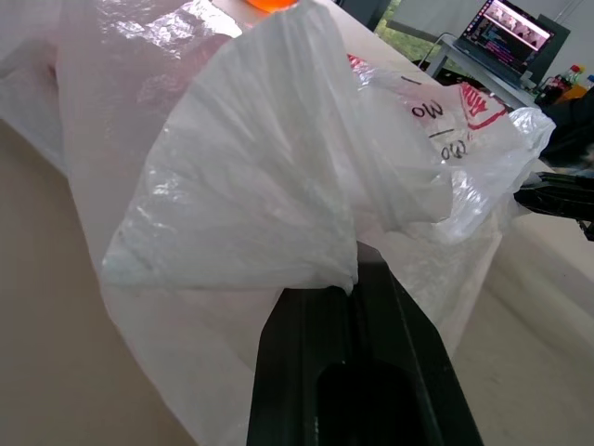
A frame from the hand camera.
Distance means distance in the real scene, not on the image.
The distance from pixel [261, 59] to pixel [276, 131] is 0.014 metres.
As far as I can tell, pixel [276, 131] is 0.066 metres from the camera.
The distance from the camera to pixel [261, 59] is 0.066 metres.
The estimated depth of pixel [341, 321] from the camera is 0.061 metres.
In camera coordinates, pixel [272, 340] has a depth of 0.061 metres.
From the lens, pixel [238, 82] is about 0.066 metres away.
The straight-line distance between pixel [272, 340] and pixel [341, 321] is 0.012 metres.
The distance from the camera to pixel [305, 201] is 0.065 metres.
